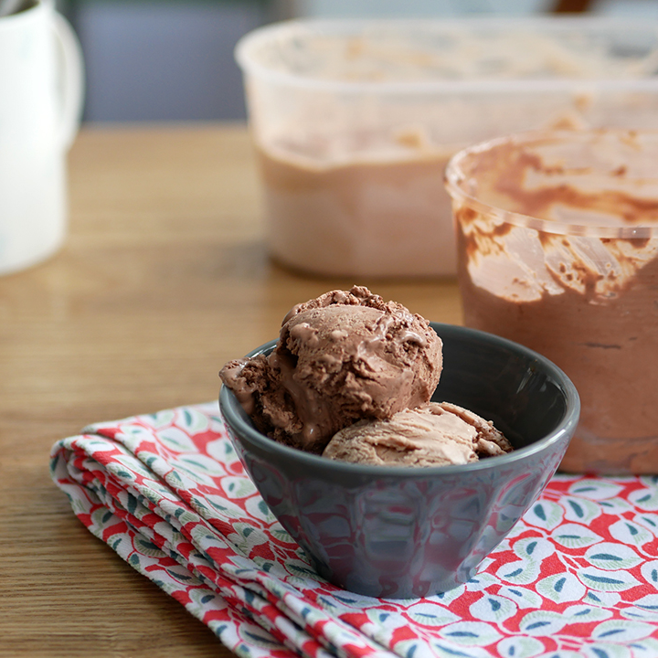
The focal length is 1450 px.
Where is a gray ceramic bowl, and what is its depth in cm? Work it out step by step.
Pixel: (420, 501)
Endpoints: (294, 536), (577, 402)
Apparent size = sqrt((577 - 294)^2 + (536 - 402)^2) = 313 px
Physical size ≈ 8.7 cm
Depth = focal length * physical size / apparent size = 1450 * 8.7 / 313 = 40.3 cm
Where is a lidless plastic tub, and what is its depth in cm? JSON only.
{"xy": [437, 104], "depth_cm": 59.3}
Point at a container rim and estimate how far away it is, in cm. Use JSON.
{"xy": [490, 84], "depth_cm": 59.0}
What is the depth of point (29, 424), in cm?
50.5
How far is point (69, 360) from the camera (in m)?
0.549
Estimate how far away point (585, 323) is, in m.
0.452
